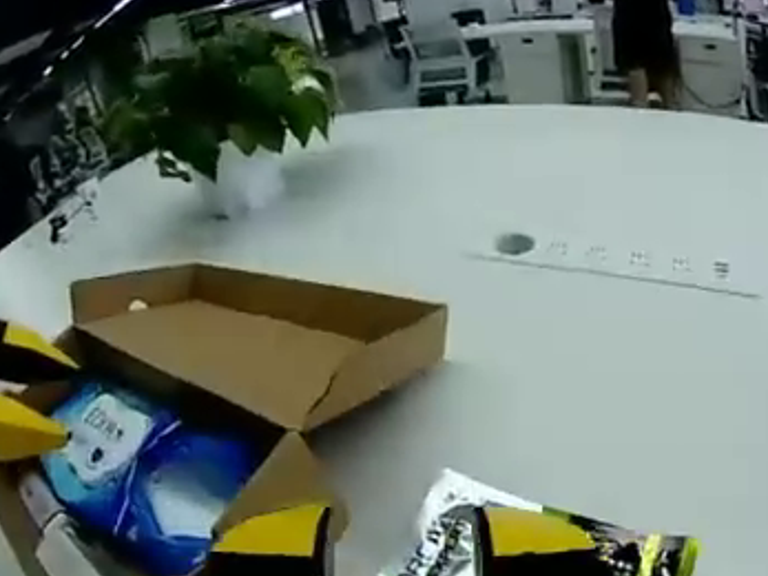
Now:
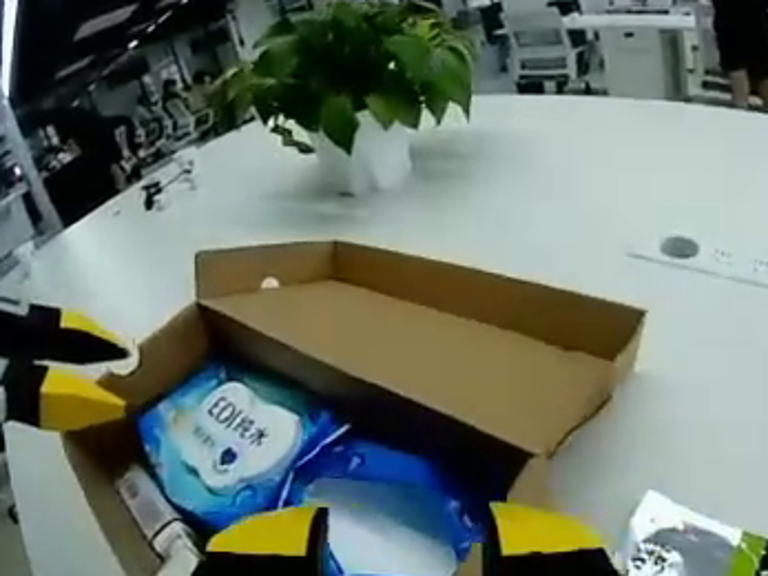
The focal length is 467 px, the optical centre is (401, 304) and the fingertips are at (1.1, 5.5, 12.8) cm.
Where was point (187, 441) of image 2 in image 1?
[69, 447]
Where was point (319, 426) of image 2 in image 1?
[157, 422]
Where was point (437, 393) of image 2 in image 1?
[241, 388]
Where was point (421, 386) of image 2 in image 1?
[227, 382]
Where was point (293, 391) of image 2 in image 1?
[147, 397]
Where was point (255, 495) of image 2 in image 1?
[116, 484]
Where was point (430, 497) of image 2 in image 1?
[235, 472]
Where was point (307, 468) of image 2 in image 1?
[149, 457]
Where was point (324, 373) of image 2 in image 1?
[164, 380]
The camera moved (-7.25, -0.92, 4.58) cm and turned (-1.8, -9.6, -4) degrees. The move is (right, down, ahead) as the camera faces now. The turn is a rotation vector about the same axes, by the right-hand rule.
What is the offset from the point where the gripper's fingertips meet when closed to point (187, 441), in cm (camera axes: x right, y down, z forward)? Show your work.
Match in image 1: (69, 447)
Lens distortion: too large to triangulate
Estimated depth ≈ 30.2 cm
Right of the camera ≈ -15.5 cm
Down from the camera ≈ 9.9 cm
From the fingertips = (right, down, depth) - fingertips = (-15.5, 9.9, 30.2) - (1.1, 5.5, 12.8) = (-16.6, 4.4, 17.4) cm
Is that point where the fingertips would close? no
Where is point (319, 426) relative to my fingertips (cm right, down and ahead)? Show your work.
Match in image 1: (157, 422)
Lens distortion: too large to triangulate
Estimated depth ≈ 25.9 cm
Right of the camera ≈ -4.7 cm
Down from the camera ≈ 7.0 cm
From the fingertips = (right, down, depth) - fingertips = (-4.7, 7.0, 25.9) - (1.1, 5.5, 12.8) = (-5.8, 1.5, 13.1) cm
Is that point where the fingertips would close? no
